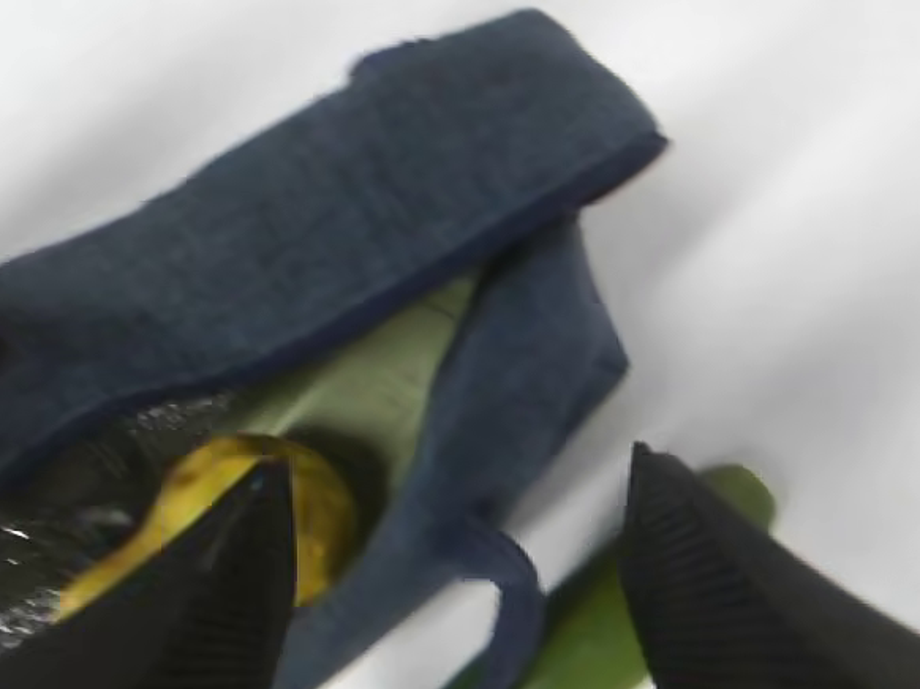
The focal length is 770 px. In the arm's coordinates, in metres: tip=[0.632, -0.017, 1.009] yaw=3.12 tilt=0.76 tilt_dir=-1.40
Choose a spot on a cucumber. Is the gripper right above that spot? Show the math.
Cucumber: at (591, 648)
Where the gripper would land: (544, 571)
Gap right in the image ≈ 0.019 m
Gap up in the image ≈ -0.029 m
Image right, in the arm's axes = (cos(yaw), sin(yaw)) = (cos(3.12), sin(3.12)) = (-1.000, 0.022)
Image up, in the arm's axes = (-sin(yaw), cos(yaw)) = (-0.022, -1.000)
Move = gap right · image right + gap up · image up = 0.019 · (-1.000, 0.022) + (-0.029) · (-0.022, -1.000) = (-0.018, 0.029) m
Target = tip + move = (0.632, -0.017) + (-0.018, 0.029) = (0.614, 0.012) m
Distance to move = √((-0.018)² + 0.029²) = 0.034 m
Lined up (within 0.02 m)? 0.034 ≥ 0.02, so no
